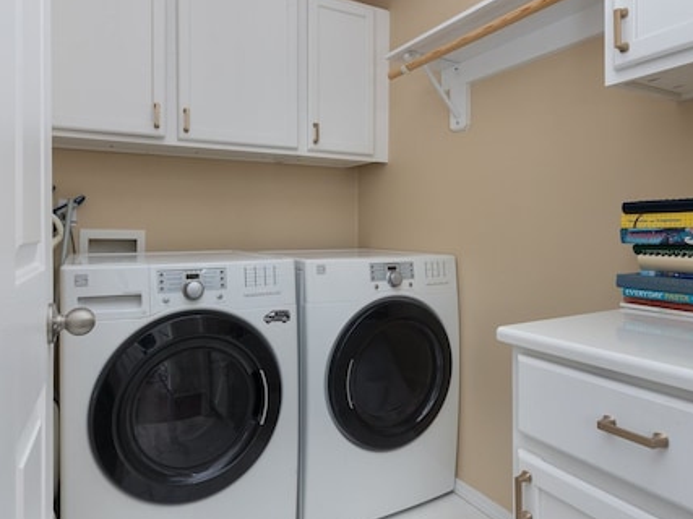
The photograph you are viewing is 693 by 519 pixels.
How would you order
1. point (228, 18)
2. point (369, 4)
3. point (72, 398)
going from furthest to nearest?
point (369, 4) → point (228, 18) → point (72, 398)

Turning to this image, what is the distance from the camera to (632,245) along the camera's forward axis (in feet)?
4.31

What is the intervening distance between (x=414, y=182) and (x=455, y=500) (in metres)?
1.37

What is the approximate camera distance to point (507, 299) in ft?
5.93

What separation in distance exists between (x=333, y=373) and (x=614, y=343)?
3.14 ft

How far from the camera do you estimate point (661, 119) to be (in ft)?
4.44

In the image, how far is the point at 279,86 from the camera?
201 centimetres

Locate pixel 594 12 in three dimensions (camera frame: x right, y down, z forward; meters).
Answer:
(0.74, -0.74, 1.46)

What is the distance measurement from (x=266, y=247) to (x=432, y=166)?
0.90 meters

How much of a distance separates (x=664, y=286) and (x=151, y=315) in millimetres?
1358

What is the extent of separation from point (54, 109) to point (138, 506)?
4.32ft

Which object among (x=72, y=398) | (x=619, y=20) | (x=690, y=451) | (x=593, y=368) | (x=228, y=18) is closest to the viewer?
(x=690, y=451)

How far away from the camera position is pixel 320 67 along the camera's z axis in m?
2.12

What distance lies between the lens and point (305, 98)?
82.1 inches

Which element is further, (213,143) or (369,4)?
(369,4)

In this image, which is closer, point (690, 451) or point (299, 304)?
point (690, 451)

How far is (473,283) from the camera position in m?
1.94

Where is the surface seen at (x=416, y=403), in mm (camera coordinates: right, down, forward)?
(268, 559, 1877)

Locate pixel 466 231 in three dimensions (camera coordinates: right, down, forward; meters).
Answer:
(0.49, -0.12, 1.96)

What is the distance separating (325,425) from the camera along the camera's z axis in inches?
65.7

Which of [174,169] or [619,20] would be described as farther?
[174,169]

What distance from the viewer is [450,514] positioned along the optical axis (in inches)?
74.3

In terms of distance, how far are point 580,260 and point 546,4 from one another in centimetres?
77
